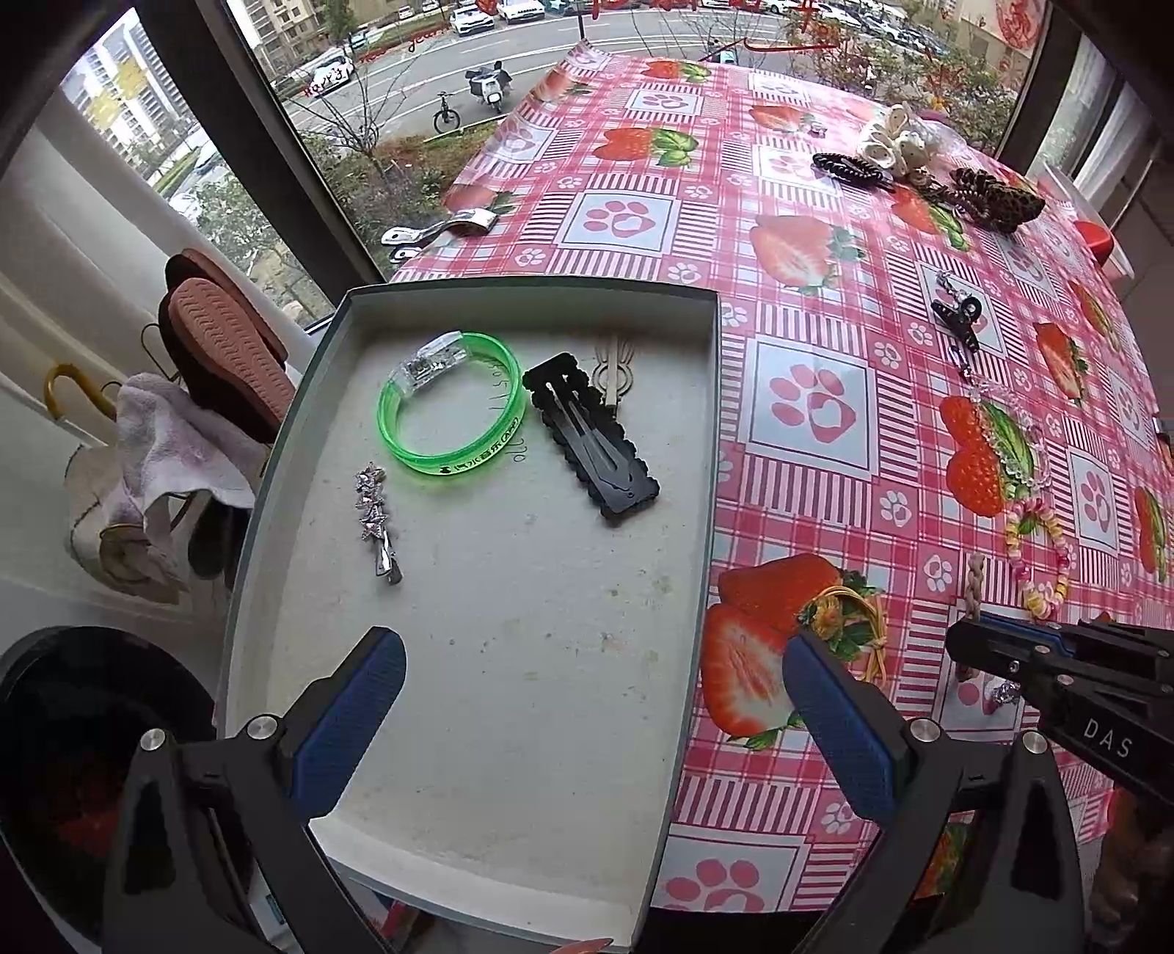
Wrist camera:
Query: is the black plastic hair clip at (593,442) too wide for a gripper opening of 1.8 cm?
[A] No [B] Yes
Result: B
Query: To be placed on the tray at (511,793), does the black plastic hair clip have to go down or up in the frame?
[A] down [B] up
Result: A
